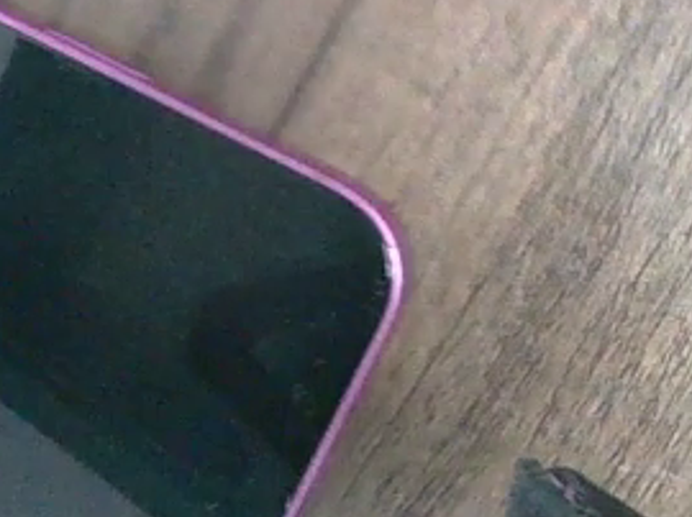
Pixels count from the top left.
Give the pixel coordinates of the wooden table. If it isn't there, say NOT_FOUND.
(588, 6)

